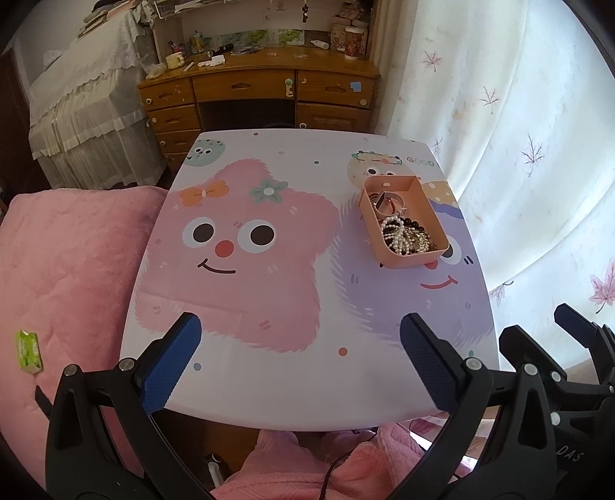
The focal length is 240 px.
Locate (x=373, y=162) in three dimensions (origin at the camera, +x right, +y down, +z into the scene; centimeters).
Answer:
(17.6, -19.3, 53.8)

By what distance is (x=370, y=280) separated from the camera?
376 millimetres

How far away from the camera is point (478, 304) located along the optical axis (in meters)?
0.35

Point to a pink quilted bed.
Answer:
(69, 269)

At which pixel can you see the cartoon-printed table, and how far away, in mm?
(268, 292), 362 mm

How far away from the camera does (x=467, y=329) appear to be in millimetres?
324

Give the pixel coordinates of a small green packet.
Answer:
(28, 350)

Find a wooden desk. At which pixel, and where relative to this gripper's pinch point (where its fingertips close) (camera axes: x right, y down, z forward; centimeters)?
(261,89), offset (-18.0, -71.8, 76.4)

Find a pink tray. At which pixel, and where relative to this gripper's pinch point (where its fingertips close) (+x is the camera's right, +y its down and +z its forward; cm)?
(399, 262), offset (16.2, 0.0, 23.6)

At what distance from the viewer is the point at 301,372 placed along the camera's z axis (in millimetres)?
299

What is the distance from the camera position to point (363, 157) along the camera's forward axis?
1.787 ft

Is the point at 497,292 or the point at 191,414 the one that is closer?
the point at 191,414

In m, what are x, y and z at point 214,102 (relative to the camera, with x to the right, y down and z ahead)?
(-0.436, -0.693, 0.975)

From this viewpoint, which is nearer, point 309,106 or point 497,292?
point 497,292

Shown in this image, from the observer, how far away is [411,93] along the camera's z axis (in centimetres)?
54.1

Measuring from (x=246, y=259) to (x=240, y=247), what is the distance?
0.03 meters

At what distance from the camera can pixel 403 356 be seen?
1.011 ft

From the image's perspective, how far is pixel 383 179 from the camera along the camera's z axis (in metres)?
0.45

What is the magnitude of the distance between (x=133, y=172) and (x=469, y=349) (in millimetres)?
1709

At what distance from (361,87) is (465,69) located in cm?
60.7

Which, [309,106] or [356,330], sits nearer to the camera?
[356,330]

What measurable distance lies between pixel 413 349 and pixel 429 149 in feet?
2.23
